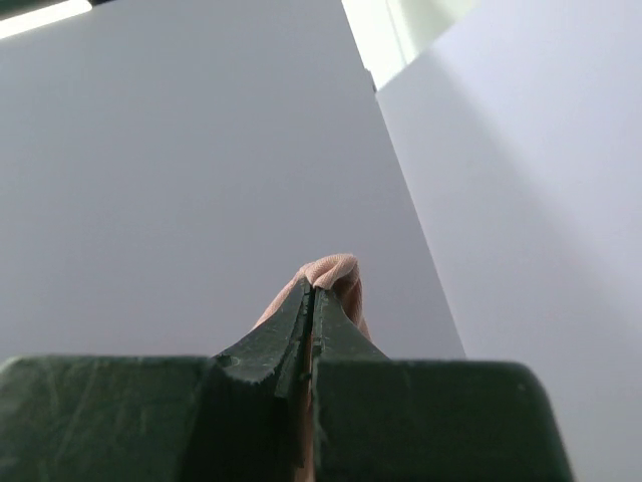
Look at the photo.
**Question:** Range to the point at x=298, y=100?
(A) 44 centimeters
(B) 13 centimeters
(C) 80 centimeters
(D) 24 centimeters
**Answer:** (C) 80 centimeters

**Question:** So how far away from us is the point at x=284, y=199 in this picture?
(A) 135 centimeters
(B) 82 centimeters
**Answer:** (B) 82 centimeters

**Question:** Of the point at x=506, y=332 and the point at x=393, y=251, which has the smaller depth?
(A) the point at x=393, y=251
(B) the point at x=506, y=332
**Answer:** (B) the point at x=506, y=332

**Question:** please estimate depth for the point at x=566, y=401
(A) 35 centimeters
(B) 58 centimeters
**Answer:** (B) 58 centimeters

